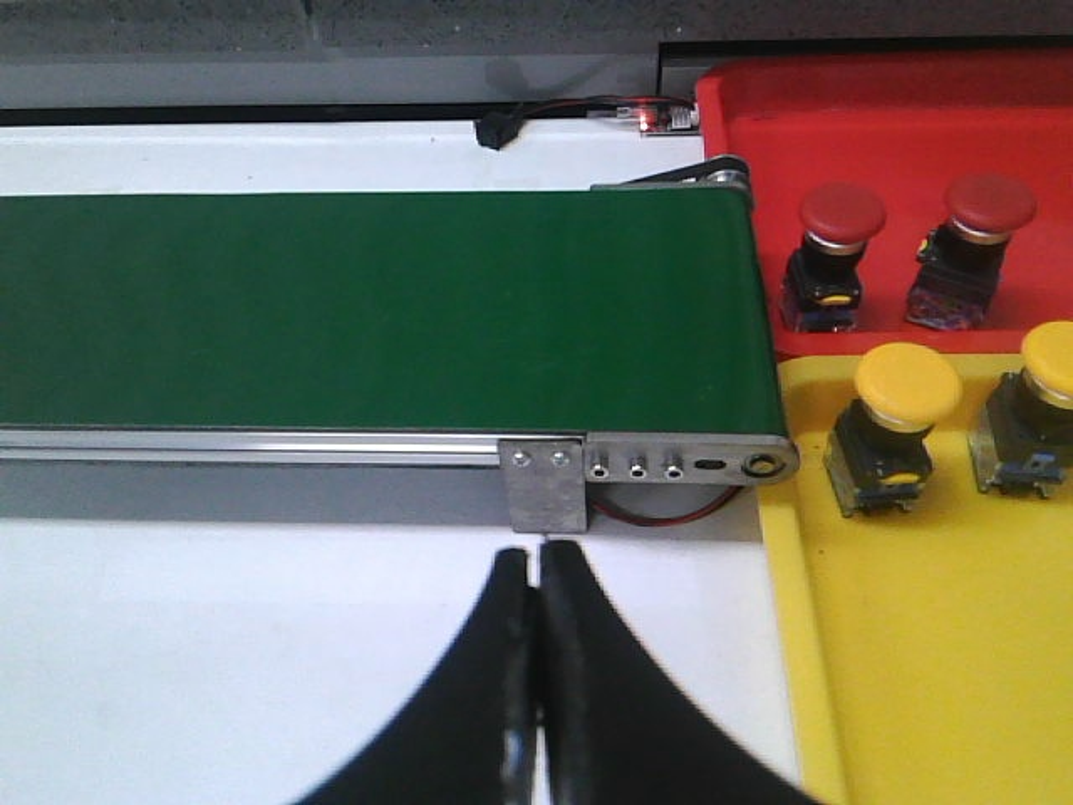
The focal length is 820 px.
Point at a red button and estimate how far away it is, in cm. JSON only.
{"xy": [844, 213], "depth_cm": 37.1}
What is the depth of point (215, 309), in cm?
37.3
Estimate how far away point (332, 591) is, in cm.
35.7
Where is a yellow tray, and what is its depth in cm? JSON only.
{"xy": [926, 619], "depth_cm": 32.4}
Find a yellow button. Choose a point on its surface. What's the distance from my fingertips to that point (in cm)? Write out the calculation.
Where the fingertips would meet: pixel (546, 608), depth ≈ 11.7 cm
Yellow button: pixel (911, 386), depth ≈ 30.5 cm
Forward = object depth − fingertip depth = 30.5 − 11.7 = 18.8 cm
Right of the fingertips ≈ 13.6 cm
Down from the fingertips ≈ -3.1 cm
Straight-line distance = √(forward² + right² + down²) = √(18.8² + 13.6² + (-3.1)²) = 23.4 cm
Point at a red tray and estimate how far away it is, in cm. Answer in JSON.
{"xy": [899, 124], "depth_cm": 53.6}
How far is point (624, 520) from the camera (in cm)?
36.5
